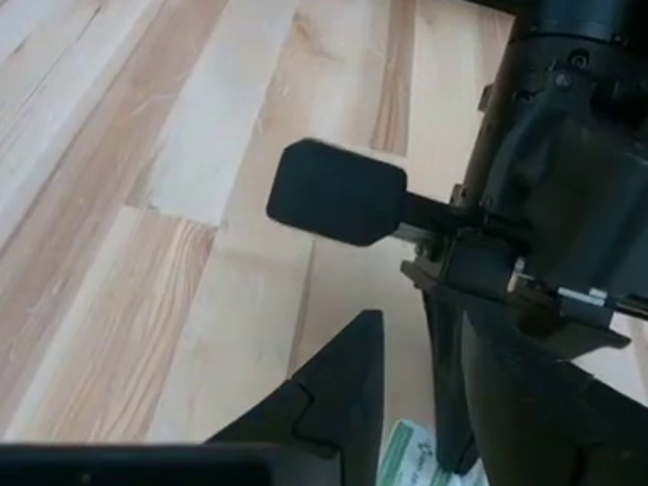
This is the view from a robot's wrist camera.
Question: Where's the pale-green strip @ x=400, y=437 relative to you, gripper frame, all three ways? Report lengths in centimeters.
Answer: 0.1 left / 9.0 down / 7.9 forward

